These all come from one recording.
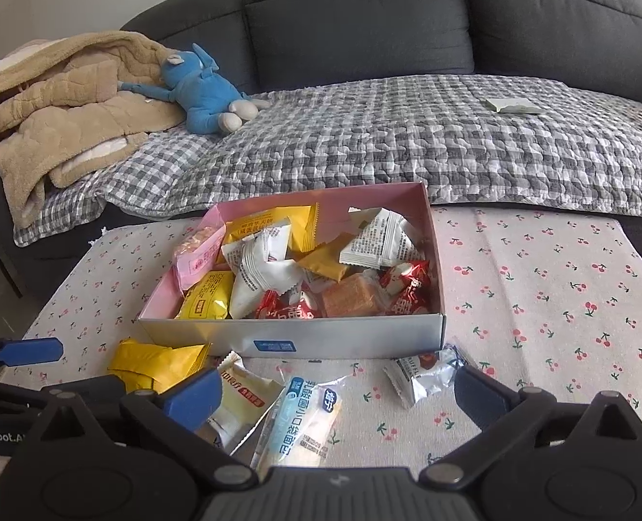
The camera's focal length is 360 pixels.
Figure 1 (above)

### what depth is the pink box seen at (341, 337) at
The pink box seen at (341, 337) sits about 24.9 cm away.

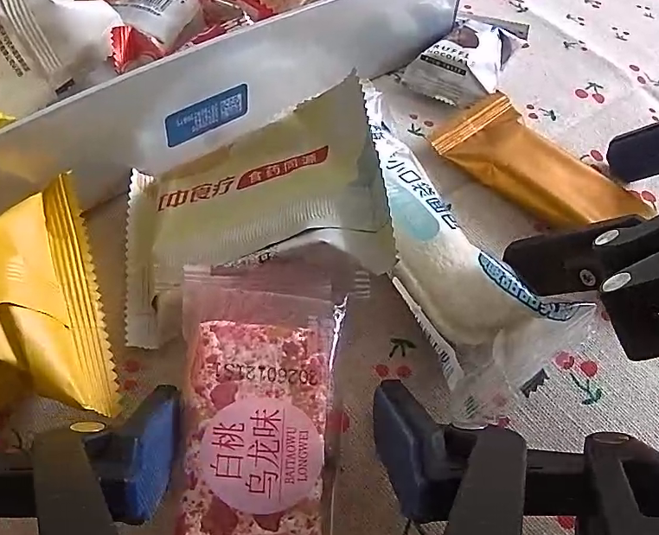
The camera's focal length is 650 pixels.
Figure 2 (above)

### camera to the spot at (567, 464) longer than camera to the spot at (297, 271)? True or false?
false

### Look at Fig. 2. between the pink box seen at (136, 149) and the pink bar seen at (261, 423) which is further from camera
The pink box, it's more distant.

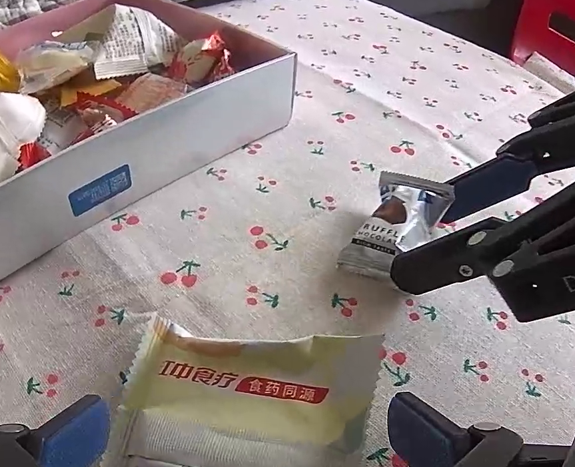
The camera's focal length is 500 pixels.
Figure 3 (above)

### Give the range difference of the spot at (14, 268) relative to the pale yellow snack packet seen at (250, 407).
The spot at (14, 268) sits 5.1 cm further back.

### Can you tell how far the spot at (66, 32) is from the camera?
It's about 29.1 cm away.

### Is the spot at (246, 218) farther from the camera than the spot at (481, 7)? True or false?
false

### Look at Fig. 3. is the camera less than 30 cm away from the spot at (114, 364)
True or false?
true

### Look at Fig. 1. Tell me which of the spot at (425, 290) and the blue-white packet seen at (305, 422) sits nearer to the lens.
That would be the blue-white packet seen at (305, 422).

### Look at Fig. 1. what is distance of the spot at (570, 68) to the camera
Roughly 63.1 cm.

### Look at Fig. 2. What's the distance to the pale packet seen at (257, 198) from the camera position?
Close to 17.6 cm.

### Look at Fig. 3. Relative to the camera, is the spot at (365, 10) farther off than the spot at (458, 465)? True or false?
true

